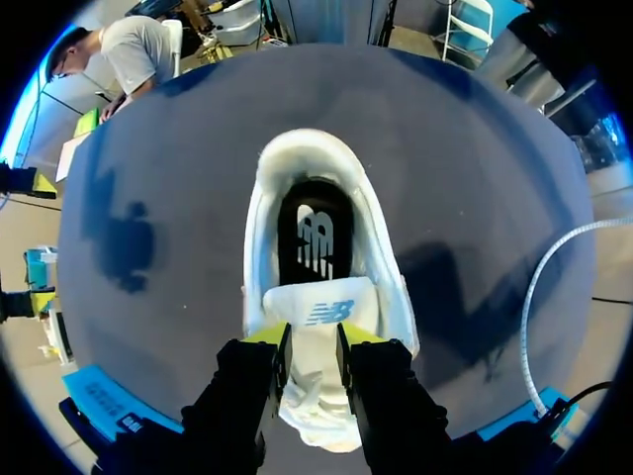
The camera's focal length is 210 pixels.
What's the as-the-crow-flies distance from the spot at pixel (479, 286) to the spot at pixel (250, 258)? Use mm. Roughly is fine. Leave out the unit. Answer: 243
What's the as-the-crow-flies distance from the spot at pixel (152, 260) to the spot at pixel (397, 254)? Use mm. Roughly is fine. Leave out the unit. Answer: 300
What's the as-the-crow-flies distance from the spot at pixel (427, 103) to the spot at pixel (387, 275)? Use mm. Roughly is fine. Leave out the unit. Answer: 250
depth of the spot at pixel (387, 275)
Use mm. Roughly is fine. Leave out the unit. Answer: 107
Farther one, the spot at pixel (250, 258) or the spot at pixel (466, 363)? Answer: spot at pixel (466, 363)
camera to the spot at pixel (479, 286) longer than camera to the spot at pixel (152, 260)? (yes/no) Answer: no
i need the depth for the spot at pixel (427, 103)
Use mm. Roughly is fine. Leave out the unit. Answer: 202
